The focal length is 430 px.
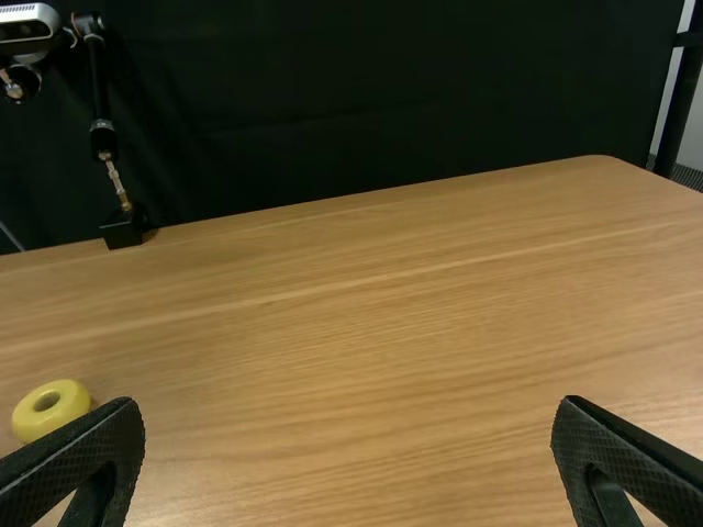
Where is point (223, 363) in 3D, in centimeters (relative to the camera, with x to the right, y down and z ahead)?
(-9.8, 8.0, 34.6)

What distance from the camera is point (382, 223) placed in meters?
0.533

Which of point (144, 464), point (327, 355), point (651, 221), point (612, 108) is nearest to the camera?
point (144, 464)

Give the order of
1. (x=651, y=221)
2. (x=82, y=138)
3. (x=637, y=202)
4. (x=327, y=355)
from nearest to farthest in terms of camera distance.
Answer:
(x=327, y=355)
(x=651, y=221)
(x=637, y=202)
(x=82, y=138)

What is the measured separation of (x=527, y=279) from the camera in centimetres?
39.4

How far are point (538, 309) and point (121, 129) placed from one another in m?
0.664

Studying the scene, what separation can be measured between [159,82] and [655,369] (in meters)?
0.710

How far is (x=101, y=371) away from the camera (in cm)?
35.8

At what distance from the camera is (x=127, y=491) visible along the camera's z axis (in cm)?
9.1

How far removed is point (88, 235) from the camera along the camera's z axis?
28.15 inches

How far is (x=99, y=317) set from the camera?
43.0 cm

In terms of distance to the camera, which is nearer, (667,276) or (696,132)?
(667,276)

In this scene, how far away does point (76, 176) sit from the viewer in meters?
0.665

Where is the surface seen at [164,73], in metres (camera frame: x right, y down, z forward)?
(-0.275, -0.295, 0.646)

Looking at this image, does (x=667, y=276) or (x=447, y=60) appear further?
(x=447, y=60)

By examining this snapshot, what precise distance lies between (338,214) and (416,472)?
382mm

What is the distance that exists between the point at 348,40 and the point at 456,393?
563 millimetres

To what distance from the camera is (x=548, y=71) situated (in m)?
0.693

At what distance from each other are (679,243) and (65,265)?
702 millimetres

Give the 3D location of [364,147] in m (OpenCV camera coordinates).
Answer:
(0.034, -0.201, 0.728)

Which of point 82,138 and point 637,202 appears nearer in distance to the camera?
point 637,202

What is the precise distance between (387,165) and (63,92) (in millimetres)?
504

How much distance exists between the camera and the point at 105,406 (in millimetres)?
87
